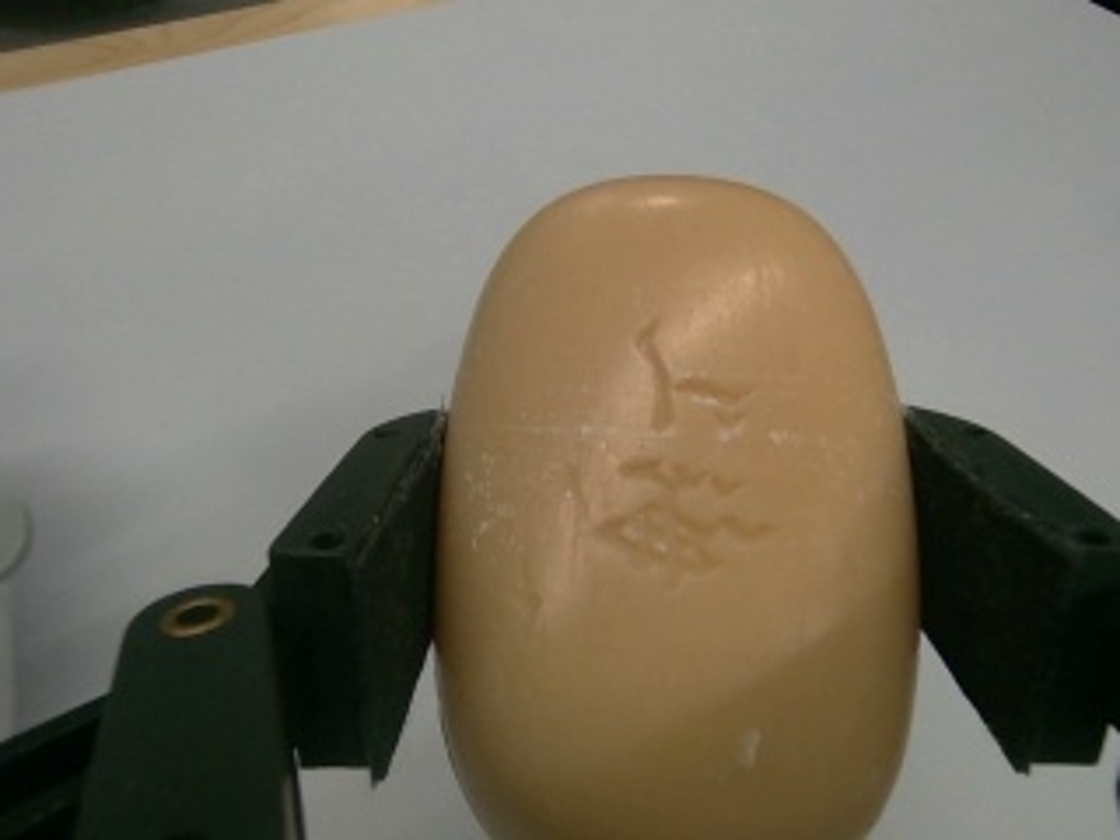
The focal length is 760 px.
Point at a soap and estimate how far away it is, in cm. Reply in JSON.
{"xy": [677, 530], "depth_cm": 7.8}
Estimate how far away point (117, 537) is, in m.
0.201
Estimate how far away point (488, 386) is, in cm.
8.7
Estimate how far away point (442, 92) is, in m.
0.342
